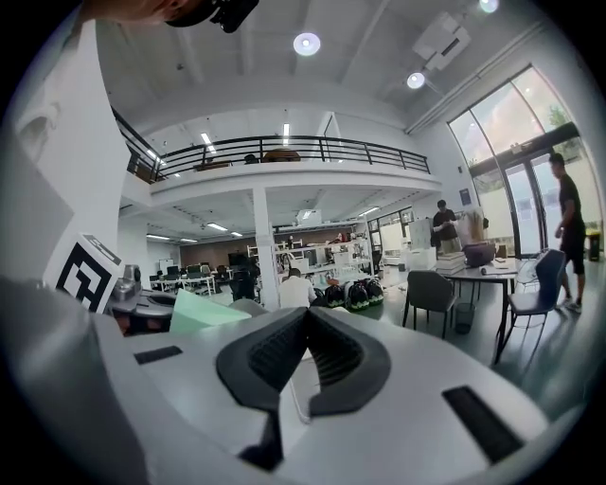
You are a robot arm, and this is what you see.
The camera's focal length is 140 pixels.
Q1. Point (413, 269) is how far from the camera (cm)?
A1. 137.8 centimeters

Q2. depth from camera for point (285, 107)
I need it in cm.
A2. 312.6 centimeters

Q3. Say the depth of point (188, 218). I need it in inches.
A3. 142.8 inches

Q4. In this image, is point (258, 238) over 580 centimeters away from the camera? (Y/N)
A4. N

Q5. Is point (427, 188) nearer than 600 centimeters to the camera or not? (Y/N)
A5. Y

